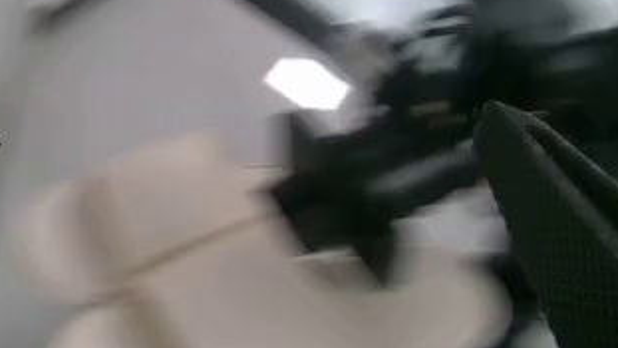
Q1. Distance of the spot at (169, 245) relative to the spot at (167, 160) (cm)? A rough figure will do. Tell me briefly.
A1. The estimated distance from the spot at (169, 245) to the spot at (167, 160) is 5 cm.

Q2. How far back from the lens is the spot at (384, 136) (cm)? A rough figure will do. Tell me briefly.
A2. The camera is separated from the spot at (384, 136) by 36 cm.

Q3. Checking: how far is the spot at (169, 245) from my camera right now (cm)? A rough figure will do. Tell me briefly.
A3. Looking through the camera, the spot at (169, 245) is about 33 cm away.

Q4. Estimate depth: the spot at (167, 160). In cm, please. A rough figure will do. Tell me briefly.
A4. Looking through the camera, the spot at (167, 160) is about 36 cm away.

